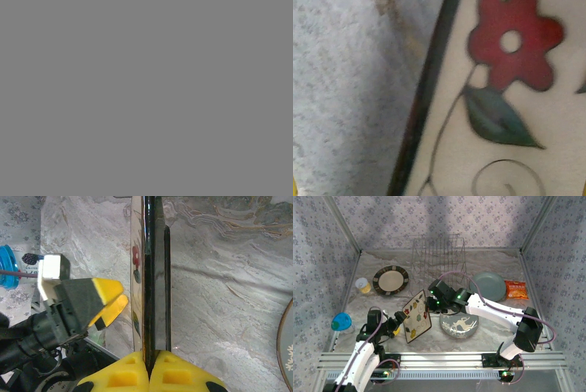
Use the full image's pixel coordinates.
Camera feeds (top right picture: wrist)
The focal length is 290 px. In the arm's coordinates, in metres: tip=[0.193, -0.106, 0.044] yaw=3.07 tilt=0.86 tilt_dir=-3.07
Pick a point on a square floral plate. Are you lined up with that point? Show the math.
Square floral plate: at (549, 122)
Spot straight below the gripper: (363, 141)
Gap right in the image: about 0.049 m
Gap up in the image: about 0.010 m
Image right, in the arm's axes = (cos(yaw), sin(yaw)) = (cos(3.07), sin(3.07)) = (-0.997, 0.072)
Image up, in the arm's axes = (-sin(yaw), cos(yaw)) = (-0.072, -0.997)
Move = gap right * image right + gap up * image up = 0.049 * (-0.997, 0.072) + 0.010 * (-0.072, -0.997) = (-0.050, -0.006) m
Target = tip + move = (0.193, -0.106) + (-0.050, -0.006) = (0.143, -0.112) m
Length of the move = sqrt((-0.050)^2 + (-0.006)^2) = 0.050 m
Lined up (within 0.02 m)? 0.050 >= 0.02, so no
